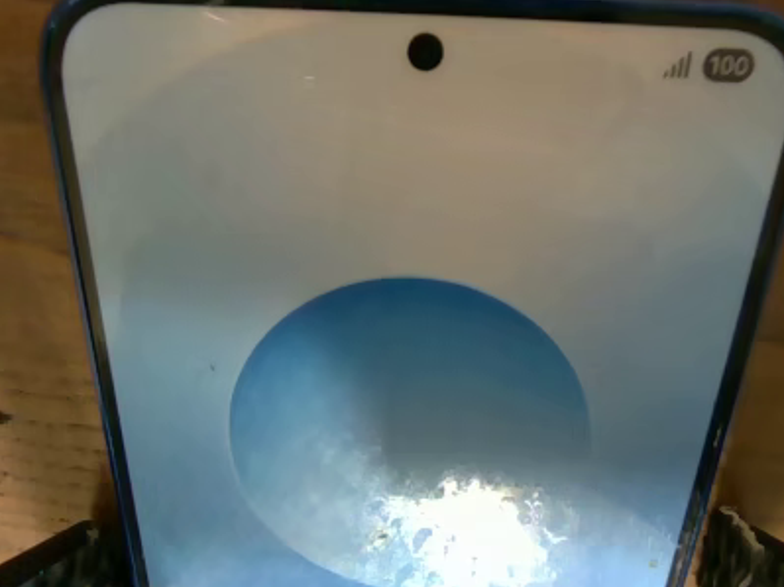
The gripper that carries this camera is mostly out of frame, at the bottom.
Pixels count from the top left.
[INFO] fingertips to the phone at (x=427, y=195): 57 mm
